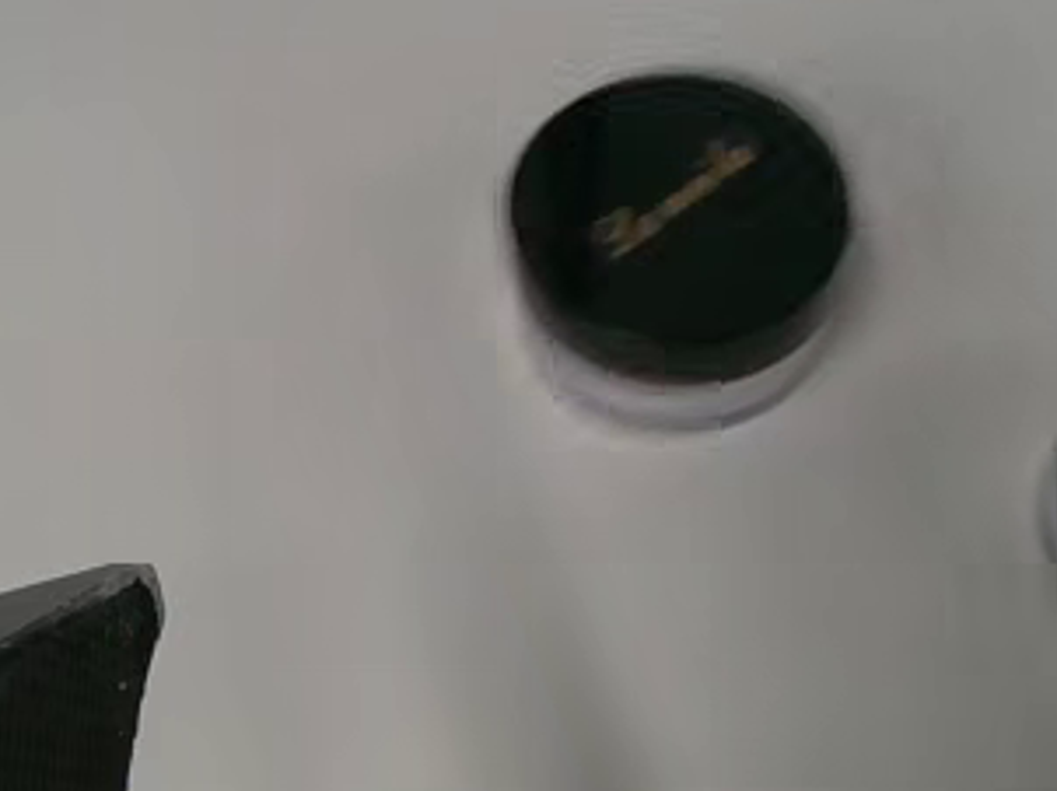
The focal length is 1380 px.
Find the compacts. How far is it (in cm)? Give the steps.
Location: (673, 232)
Edge pixels: (679, 75), (679, 425)
Apparent size = 425 − 75 = 350 px
True size ≈ 5.6 cm
Depth = focal length × true size ÷ apparent size = 1380 × 5.6 ÷ 350 = 22.1 cm
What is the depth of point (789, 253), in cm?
20.0
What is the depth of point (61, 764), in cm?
8.0
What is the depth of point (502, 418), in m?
0.220
